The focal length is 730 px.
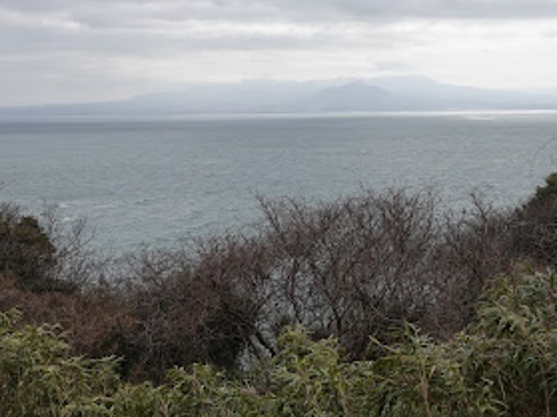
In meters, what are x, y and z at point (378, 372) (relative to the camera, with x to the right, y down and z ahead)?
(0.59, 0.93, 4.27)

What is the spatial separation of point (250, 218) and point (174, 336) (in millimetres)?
16857

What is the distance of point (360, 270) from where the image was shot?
48.1 ft

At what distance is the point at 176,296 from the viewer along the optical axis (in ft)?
49.5

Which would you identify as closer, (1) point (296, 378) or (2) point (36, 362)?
(1) point (296, 378)

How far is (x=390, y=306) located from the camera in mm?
14185

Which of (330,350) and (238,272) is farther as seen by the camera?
(238,272)

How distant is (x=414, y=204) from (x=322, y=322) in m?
3.47

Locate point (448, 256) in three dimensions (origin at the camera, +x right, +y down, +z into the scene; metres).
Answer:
(3.60, 1.03, 15.22)

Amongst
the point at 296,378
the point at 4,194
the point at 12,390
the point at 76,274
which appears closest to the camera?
the point at 296,378

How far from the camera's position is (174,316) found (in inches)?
581

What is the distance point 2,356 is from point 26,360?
0.21m

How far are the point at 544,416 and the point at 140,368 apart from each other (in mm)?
11513

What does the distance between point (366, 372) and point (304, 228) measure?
11.3 meters

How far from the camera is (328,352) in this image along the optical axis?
166 inches

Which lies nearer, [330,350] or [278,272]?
[330,350]

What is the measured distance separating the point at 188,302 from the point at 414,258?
4.50 meters

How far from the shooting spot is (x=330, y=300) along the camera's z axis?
14.5m

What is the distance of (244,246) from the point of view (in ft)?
51.1

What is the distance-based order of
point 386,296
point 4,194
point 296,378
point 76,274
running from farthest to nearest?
point 4,194 → point 76,274 → point 386,296 → point 296,378

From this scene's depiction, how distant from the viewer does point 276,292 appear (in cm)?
1498

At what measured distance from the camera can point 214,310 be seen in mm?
14723

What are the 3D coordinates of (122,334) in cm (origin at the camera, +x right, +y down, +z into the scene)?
(-282, 231, 1479)
